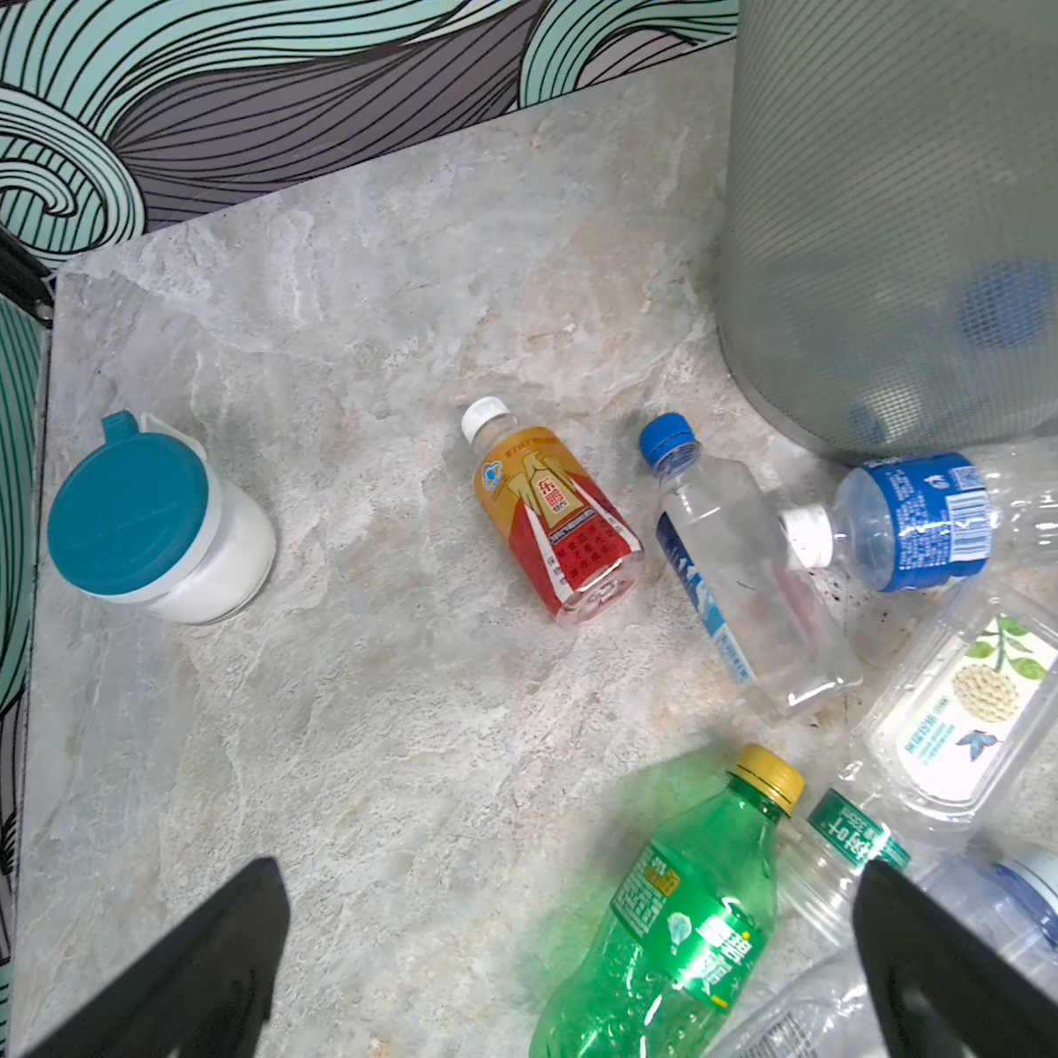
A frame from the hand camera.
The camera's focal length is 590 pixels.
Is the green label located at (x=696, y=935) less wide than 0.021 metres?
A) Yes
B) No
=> B
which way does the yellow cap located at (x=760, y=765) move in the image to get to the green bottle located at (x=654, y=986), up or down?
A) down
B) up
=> A
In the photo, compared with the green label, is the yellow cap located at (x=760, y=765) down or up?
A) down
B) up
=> B
